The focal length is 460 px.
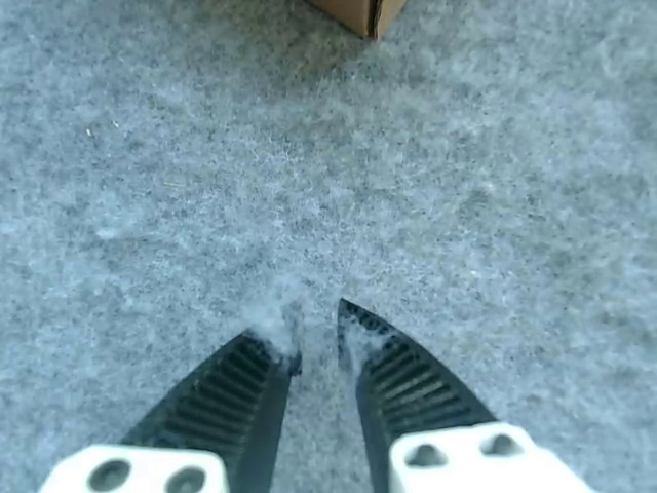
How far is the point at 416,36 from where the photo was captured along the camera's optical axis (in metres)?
0.132

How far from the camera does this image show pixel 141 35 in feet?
0.453

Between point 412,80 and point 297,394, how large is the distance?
94mm

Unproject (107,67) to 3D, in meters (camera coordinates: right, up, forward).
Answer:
(-0.066, 0.053, 0.139)

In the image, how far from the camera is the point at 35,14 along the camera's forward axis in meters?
0.141

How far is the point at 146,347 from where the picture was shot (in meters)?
0.134

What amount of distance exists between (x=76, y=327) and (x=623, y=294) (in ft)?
0.502

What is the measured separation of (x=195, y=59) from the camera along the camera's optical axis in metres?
0.137

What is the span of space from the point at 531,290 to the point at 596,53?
0.068 meters

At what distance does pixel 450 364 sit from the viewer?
127 mm

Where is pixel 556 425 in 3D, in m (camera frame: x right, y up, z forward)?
(0.061, -0.048, 0.124)

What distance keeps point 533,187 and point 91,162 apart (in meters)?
0.127

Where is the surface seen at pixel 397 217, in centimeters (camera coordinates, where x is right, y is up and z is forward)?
(2.0, 0.8, 13.0)

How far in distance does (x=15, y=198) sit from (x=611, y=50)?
177 millimetres

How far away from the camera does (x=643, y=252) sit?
0.124m

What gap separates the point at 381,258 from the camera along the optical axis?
13.0 cm

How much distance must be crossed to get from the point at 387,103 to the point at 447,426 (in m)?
0.088

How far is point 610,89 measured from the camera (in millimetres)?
127
